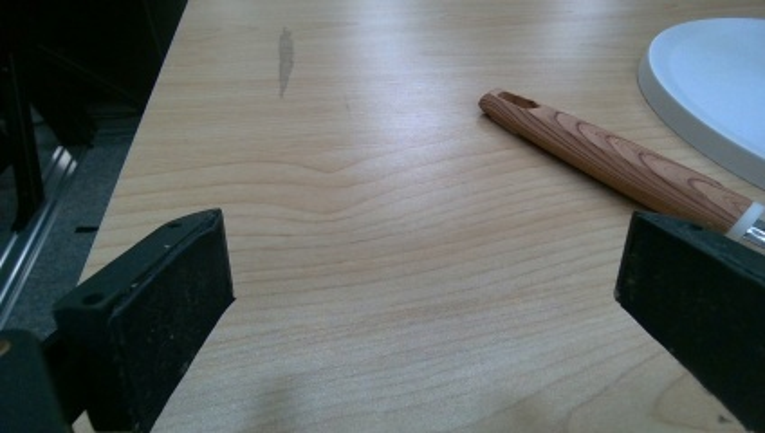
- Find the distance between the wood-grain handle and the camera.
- about 14.9 cm
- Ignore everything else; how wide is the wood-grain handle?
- about 1.9 cm
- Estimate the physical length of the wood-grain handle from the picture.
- about 11.6 cm
